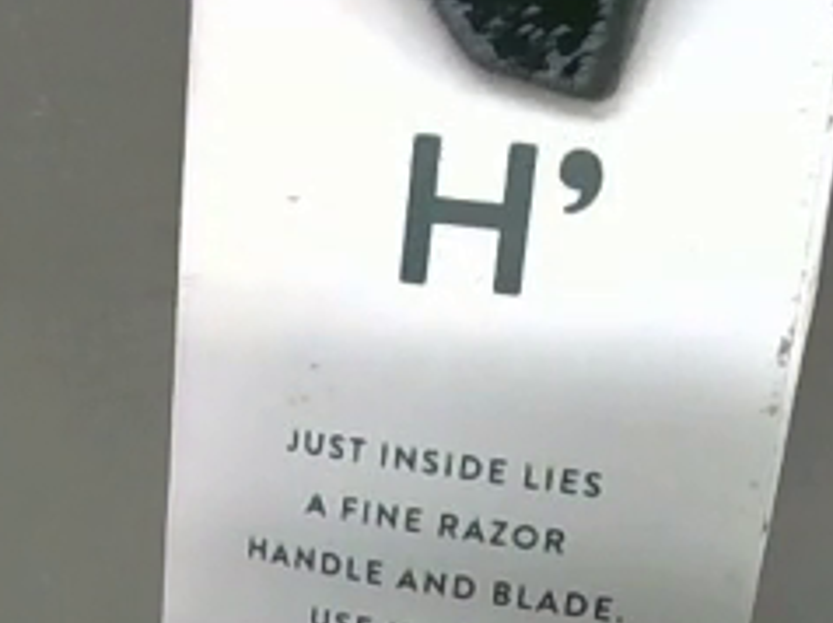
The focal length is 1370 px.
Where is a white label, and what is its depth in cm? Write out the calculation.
Pixel: (470, 512)
Edges: (174, 485), (769, 514)
Size in the image = sqrt((769 - 174)^2 + (514 - 485)^2) = 596 px
Real size ≈ 5.2 cm
Distance = focal length * real size / size in the image = 1370 * 5.2 / 596 = 12.0 cm
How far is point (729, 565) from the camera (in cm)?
11.3
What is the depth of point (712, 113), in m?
0.106
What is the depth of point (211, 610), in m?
0.125
